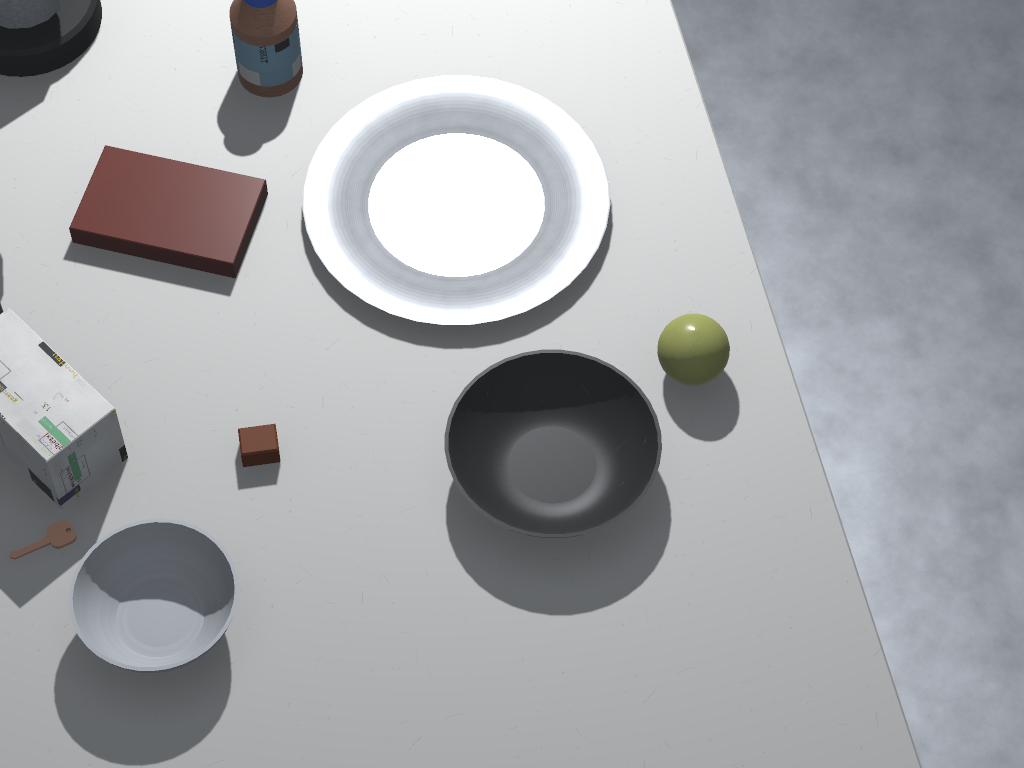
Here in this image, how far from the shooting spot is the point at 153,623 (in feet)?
5.720

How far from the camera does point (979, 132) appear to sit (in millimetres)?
2780

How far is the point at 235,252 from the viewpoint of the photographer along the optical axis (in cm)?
189.6

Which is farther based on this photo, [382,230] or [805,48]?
[805,48]

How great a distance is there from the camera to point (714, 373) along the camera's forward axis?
5.999 ft

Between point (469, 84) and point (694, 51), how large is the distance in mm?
894

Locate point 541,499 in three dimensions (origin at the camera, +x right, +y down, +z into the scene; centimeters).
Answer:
(2.3, 8.8, 180.1)

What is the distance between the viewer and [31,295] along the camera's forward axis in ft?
6.232

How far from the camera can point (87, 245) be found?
1924 mm

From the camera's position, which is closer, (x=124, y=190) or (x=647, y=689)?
(x=647, y=689)

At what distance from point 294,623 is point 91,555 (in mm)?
158

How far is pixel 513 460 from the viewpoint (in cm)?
181.8

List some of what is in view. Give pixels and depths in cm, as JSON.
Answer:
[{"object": "plate", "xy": [456, 200], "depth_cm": 194.7}, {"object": "bowl", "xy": [553, 443], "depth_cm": 182.6}]

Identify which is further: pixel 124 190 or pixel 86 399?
pixel 124 190

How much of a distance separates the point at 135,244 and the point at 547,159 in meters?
0.348

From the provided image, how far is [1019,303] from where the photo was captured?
8.708ft

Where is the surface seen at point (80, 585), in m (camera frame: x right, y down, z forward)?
(-0.316, 0.148, 1.724)

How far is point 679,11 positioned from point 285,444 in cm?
122.0
